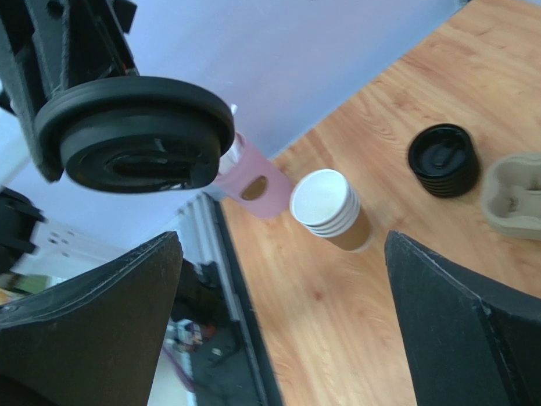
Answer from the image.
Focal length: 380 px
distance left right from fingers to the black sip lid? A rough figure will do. Right by 22 cm.
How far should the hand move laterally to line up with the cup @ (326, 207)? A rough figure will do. Right by 6 cm.
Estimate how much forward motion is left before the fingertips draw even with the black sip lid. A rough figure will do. 29 cm.
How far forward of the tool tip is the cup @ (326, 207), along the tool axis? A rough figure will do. 23 cm.
